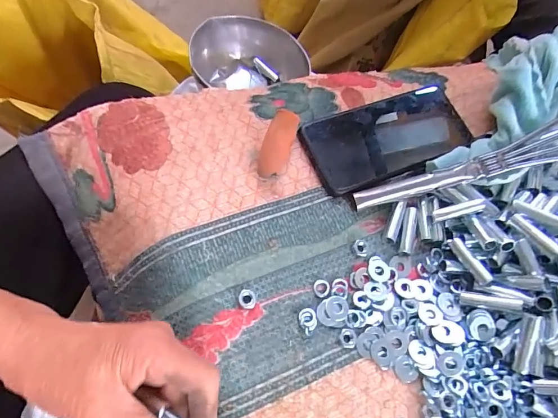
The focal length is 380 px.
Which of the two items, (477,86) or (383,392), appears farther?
(477,86)

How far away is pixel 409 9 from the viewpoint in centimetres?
72.4

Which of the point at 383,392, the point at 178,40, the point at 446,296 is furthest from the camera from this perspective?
the point at 178,40

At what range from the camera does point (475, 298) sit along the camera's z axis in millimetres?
302

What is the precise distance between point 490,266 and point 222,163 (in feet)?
0.80

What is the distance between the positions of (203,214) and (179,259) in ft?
0.14

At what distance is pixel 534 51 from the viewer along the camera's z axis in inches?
14.14

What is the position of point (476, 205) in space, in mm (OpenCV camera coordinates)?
(166, -3, 319)

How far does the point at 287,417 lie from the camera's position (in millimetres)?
260

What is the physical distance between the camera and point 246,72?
49.5cm

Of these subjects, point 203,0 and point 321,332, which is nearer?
point 321,332

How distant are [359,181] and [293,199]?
6.2 centimetres

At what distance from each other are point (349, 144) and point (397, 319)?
15.6cm

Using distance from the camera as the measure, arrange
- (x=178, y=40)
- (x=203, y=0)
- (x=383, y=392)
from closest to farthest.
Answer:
(x=383, y=392), (x=178, y=40), (x=203, y=0)

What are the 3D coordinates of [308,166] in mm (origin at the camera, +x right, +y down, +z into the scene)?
(27, -39, 345)

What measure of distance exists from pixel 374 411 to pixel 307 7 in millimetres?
1122

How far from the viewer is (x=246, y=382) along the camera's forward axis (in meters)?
0.26

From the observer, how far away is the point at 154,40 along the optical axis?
2.311 ft

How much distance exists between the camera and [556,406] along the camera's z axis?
0.27m

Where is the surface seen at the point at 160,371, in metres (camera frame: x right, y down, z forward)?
(-0.068, 0.093, 0.218)

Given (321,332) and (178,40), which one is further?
(178,40)

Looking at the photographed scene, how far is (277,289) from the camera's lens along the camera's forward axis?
0.978 ft

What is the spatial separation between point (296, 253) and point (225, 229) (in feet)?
0.20
